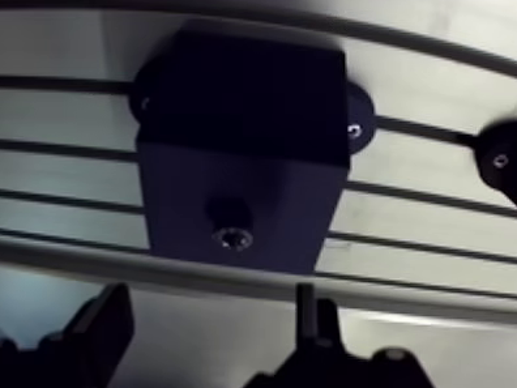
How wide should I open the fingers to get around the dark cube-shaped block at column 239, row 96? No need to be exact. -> 7 cm.
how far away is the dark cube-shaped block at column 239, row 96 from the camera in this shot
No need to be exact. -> 18 cm.
